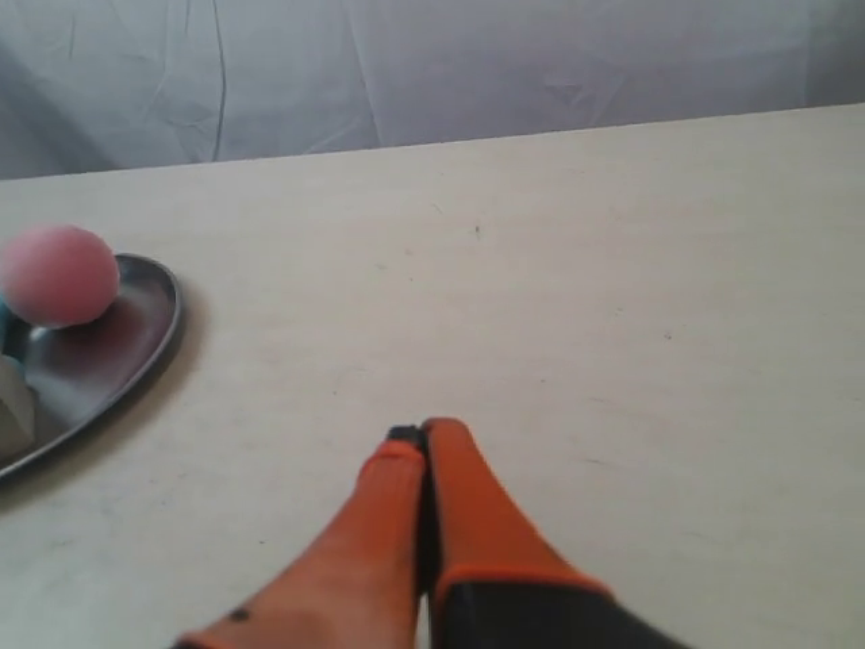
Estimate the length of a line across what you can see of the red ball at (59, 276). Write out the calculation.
True size ≈ 7.0 cm
Edges: (59, 226), (59, 326)
Size in the image = 326 - 226 = 100 px
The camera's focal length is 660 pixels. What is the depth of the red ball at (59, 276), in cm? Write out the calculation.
Distance from the camera = focal length × true size / size in the image = 660 × 7.0 / 100 = 46.2 cm
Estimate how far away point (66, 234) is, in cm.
46.8
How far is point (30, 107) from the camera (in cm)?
85.4
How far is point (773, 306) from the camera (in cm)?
39.2
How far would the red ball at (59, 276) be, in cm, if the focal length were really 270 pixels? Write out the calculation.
Distance from the camera = focal length × true size / size in the image = 270 × 7.0 / 100 = 18.9 cm
